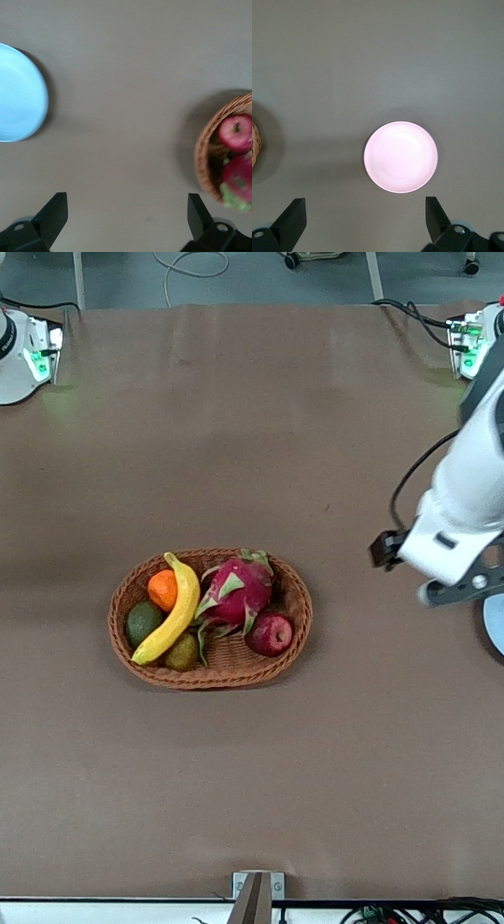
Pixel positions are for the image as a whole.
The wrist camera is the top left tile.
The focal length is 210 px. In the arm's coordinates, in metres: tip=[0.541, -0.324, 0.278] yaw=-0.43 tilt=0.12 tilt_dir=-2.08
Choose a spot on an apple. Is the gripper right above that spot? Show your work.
Apple: at (240, 132)
Going straight down, the gripper lands at: (136, 129)
Offset right in the image ≈ 0.184 m
Offset up in the image ≈ 0.009 m
Image right, in the arm's axes = (cos(yaw), sin(yaw)) = (cos(-0.43), sin(-0.43)) = (0.909, -0.417)
Image up, in the arm's axes = (-sin(yaw), cos(yaw)) = (0.417, 0.909)
Move = offset right × image right + offset up × image up = 0.184 × (0.909, -0.417) + 0.009 × (0.417, 0.909) = (0.171, -0.069) m
Target = tip + move = (0.541, -0.324) + (0.171, -0.069) = (0.712, -0.393) m
Distance to move = √(0.171² + (-0.069)²) = 0.184 m
Lined up (within 0.02 m)? 0.184 ≥ 0.02, so no
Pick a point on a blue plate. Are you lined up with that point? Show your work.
Blue plate: at (4, 91)
Going straight down, the gripper lands at: (136, 129)
Offset right in the image ≈ -0.270 m
Offset up in the image ≈ 0.086 m
Image right, in the arm's axes = (cos(yaw), sin(yaw)) = (cos(-0.43), sin(-0.43)) = (0.909, -0.417)
Image up, in the arm's axes = (-sin(yaw), cos(yaw)) = (0.417, 0.909)
Move = offset right × image right + offset up × image up = -0.270 × (0.909, -0.417) + 0.086 × (0.417, 0.909) = (-0.210, 0.191) m
Target = tip + move = (0.541, -0.324) + (-0.210, 0.191) = (0.331, -0.133) m
Distance to move = √((-0.210)² + 0.191²) = 0.284 m
Lined up (within 0.02 m)? 0.284 ≥ 0.02, so no
